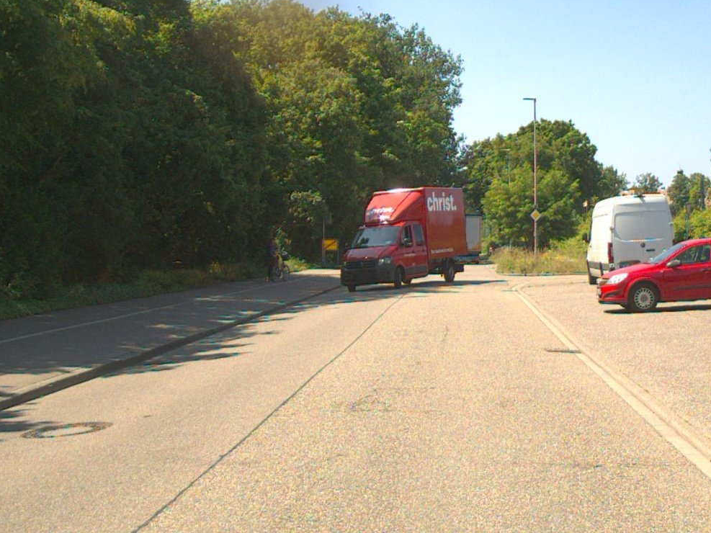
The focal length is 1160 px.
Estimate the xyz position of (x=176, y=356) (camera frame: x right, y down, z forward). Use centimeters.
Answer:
(-275, 132, 1856)

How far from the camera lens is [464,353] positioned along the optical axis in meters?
16.4

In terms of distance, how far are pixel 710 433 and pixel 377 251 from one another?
101 feet

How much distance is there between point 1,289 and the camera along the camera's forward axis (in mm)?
26700

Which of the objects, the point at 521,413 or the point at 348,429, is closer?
the point at 348,429

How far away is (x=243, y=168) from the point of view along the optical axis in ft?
153

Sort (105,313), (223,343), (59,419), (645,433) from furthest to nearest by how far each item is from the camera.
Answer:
(105,313), (223,343), (59,419), (645,433)

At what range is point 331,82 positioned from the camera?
254 ft

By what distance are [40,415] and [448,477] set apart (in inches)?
226

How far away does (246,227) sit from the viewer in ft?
161

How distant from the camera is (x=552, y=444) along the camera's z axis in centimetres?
902

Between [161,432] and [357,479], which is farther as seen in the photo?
[161,432]

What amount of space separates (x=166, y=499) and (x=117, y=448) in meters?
2.24

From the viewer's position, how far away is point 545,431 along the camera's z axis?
31.8ft

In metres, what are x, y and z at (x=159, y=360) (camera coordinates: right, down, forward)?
(-2.91, 1.34, 17.99)

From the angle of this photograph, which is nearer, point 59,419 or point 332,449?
point 332,449

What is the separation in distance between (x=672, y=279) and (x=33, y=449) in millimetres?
17198

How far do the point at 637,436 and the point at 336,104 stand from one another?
66632mm

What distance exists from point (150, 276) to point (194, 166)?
17.3 feet

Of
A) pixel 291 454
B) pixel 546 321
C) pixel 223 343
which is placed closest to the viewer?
pixel 291 454

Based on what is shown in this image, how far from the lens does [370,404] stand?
11334 mm

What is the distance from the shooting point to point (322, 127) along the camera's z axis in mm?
76582

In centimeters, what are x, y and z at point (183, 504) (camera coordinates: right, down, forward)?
(-102, 135, 715)
